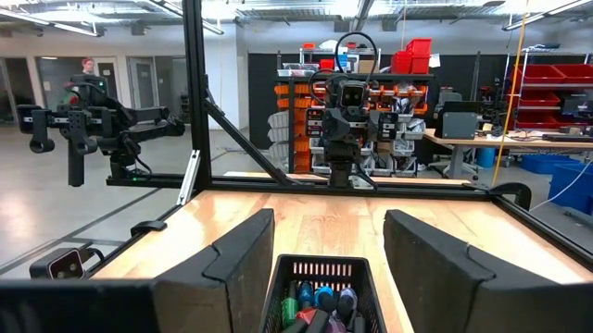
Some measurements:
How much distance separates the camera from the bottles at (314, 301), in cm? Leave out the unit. 35.7
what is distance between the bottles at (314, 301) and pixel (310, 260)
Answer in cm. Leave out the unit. 4.9
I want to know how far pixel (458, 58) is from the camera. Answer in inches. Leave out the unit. 179.4
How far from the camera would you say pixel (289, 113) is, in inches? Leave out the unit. 108.5
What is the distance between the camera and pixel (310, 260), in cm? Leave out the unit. 38.3
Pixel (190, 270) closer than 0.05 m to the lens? no
